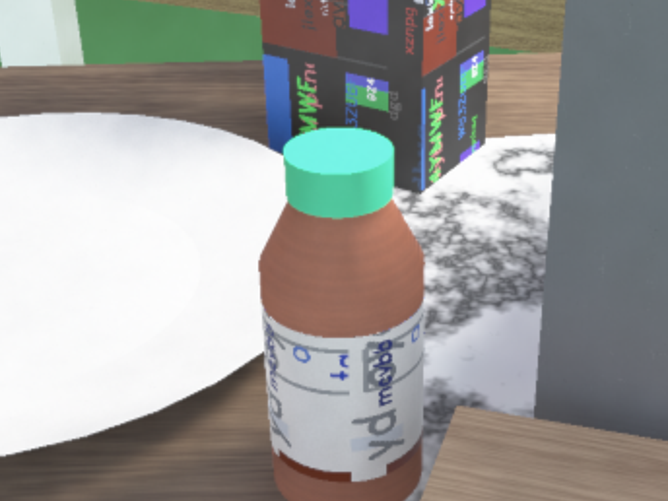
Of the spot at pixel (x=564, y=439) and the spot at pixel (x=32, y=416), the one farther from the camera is the spot at pixel (x=32, y=416).
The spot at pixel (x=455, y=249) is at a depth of forty-nine centimetres.
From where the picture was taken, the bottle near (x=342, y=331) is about thirty-one centimetres away.
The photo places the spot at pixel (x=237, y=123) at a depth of sixty-two centimetres.
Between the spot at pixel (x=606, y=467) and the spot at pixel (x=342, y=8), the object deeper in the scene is the spot at pixel (x=342, y=8).
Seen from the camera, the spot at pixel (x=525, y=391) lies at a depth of forty centimetres.
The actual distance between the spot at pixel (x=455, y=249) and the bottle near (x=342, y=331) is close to eighteen centimetres.
